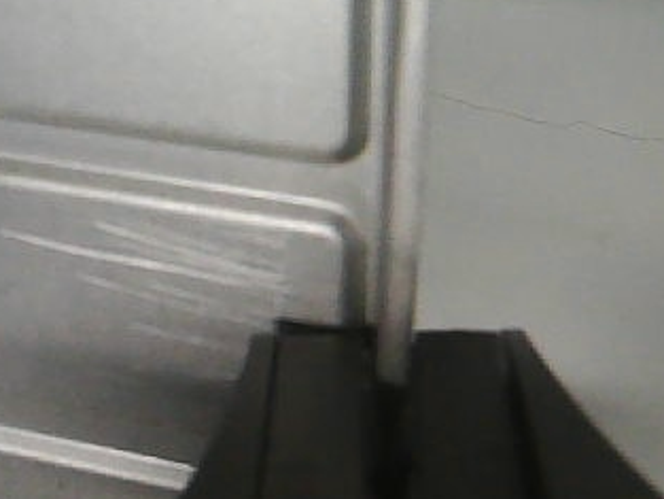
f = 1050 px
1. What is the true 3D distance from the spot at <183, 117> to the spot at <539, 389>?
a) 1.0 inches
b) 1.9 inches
b)
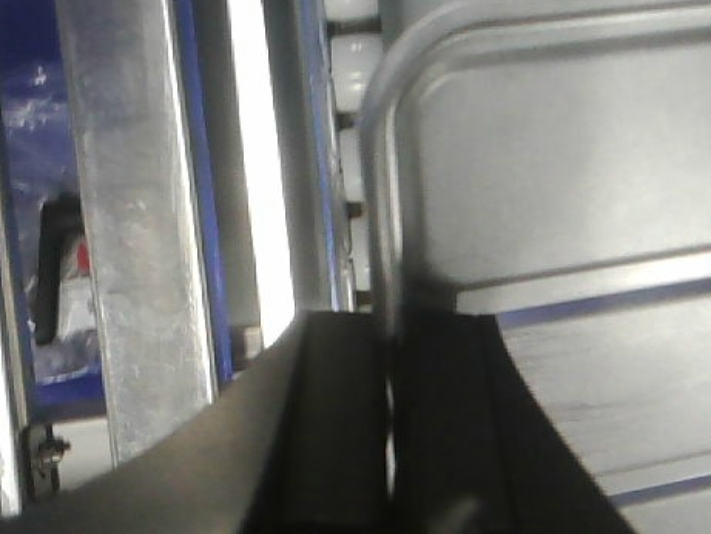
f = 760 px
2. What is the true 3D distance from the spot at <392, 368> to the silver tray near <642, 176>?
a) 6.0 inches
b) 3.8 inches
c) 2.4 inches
c)
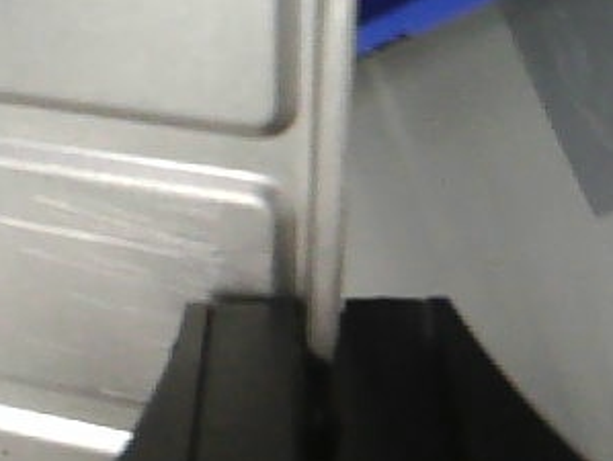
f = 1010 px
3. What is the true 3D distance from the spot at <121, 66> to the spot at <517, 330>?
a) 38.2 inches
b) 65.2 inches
a)
